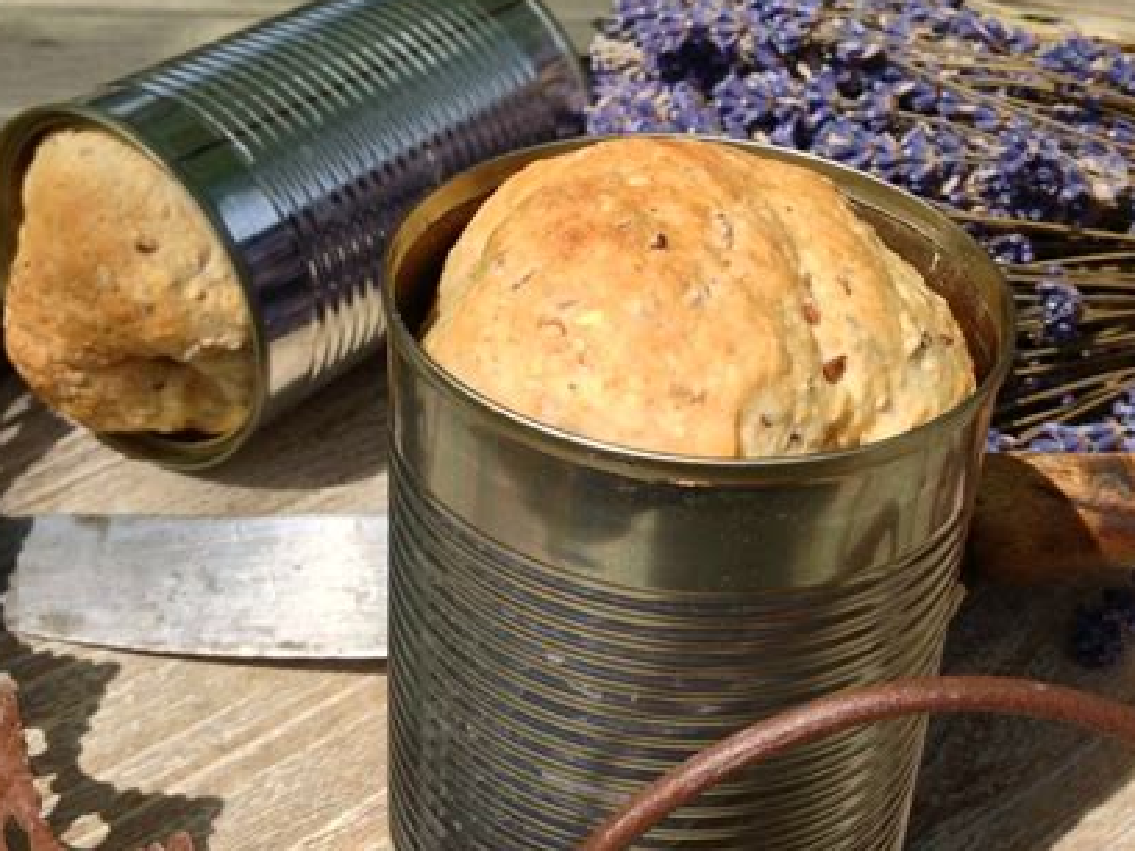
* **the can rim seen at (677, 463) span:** 3 in.
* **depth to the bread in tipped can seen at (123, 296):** 20 in.
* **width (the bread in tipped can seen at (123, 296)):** 2 in.
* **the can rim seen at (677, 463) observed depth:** 14 in.
